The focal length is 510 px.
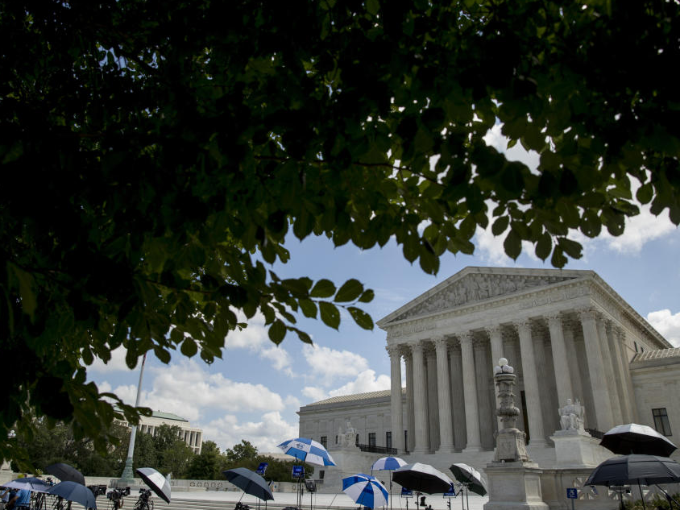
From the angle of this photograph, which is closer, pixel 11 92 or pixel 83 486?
pixel 11 92

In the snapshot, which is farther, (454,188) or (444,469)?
(444,469)

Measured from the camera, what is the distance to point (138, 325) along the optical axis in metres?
3.16

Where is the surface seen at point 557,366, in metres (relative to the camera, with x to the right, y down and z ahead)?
(17.25, 8.88, 41.05)

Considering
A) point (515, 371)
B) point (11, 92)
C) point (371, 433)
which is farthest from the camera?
point (371, 433)

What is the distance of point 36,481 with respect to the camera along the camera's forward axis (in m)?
19.6

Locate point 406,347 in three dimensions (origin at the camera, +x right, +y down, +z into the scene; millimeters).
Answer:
(6615, 9250, 51282)

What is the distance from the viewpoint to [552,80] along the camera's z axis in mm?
3125

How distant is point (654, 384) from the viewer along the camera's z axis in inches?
1691

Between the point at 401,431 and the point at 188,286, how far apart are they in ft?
160

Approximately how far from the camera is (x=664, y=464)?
12.3 metres

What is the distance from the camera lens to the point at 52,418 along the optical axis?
301 centimetres

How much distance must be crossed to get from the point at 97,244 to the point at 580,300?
140 ft

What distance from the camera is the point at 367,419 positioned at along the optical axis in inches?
2560

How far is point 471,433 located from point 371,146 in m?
44.2

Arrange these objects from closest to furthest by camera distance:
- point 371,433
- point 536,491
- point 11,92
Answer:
1. point 11,92
2. point 536,491
3. point 371,433

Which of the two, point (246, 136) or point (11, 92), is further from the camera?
point (11, 92)

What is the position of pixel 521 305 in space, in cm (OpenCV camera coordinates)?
(1553, 434, 4425)

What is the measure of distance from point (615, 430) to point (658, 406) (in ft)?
101

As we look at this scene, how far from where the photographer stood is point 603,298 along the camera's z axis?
1709 inches

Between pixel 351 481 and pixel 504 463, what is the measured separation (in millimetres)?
4928

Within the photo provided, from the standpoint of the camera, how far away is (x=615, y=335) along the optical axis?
142 ft

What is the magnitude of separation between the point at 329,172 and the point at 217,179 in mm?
747
